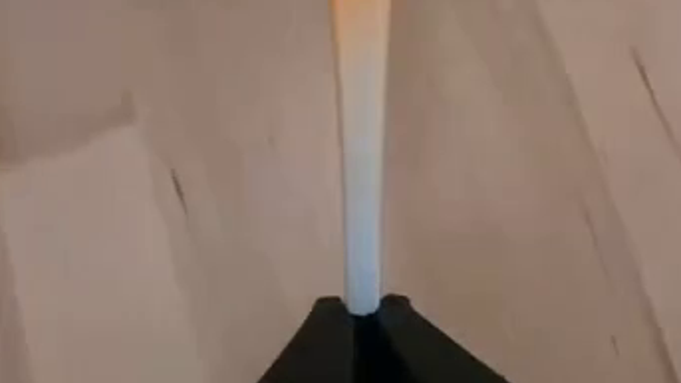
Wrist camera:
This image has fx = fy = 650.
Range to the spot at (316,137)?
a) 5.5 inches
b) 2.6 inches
a
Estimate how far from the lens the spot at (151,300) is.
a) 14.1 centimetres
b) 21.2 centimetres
a
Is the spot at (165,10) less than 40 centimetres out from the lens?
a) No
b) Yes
b
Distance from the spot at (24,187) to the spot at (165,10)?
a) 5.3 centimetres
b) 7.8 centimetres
a
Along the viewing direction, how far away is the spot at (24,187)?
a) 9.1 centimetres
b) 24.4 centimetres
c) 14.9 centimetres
c
